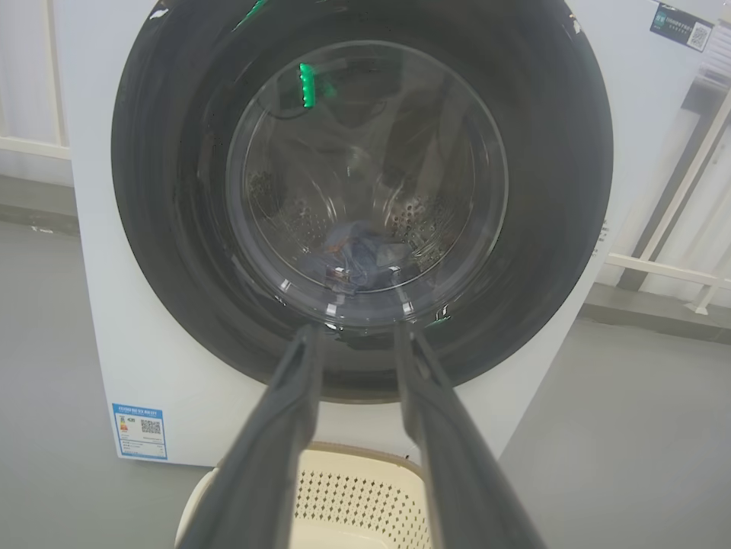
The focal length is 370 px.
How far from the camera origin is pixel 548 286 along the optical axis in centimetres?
39.3

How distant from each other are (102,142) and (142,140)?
0.224 ft

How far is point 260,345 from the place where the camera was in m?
0.41

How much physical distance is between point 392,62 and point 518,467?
68.3cm

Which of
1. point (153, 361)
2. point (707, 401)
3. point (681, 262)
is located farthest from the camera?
point (681, 262)

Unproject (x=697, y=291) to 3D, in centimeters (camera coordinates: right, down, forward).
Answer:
(126.4, 6.6, 135.1)

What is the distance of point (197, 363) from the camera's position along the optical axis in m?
0.46

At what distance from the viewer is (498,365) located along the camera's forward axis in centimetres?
48.0

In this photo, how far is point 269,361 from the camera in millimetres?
418

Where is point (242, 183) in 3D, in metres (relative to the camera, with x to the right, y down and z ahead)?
(-0.127, -0.094, 0.382)

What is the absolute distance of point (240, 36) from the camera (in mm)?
294

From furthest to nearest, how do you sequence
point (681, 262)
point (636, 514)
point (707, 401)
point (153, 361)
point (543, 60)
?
point (681, 262) → point (707, 401) → point (636, 514) → point (153, 361) → point (543, 60)

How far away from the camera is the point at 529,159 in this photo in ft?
1.14

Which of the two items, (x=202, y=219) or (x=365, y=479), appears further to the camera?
(x=365, y=479)

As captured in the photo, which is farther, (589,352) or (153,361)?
(589,352)

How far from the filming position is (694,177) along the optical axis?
1.14m

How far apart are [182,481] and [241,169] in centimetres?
46.7

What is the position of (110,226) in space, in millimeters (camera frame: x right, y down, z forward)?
(-264, -50, 377)

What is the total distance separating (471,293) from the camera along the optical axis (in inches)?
16.57

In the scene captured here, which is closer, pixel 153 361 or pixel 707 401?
pixel 153 361

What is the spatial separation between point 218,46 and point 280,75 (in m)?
0.06

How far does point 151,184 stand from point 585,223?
0.42m

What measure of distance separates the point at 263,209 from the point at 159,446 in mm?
391
